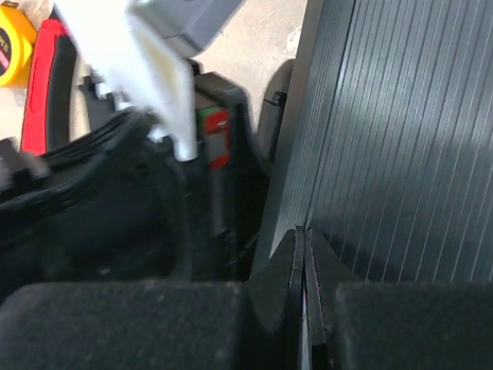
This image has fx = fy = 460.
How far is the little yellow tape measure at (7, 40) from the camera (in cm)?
38.4
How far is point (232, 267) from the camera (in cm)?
17.3
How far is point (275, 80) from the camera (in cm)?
25.5
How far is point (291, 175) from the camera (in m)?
0.156
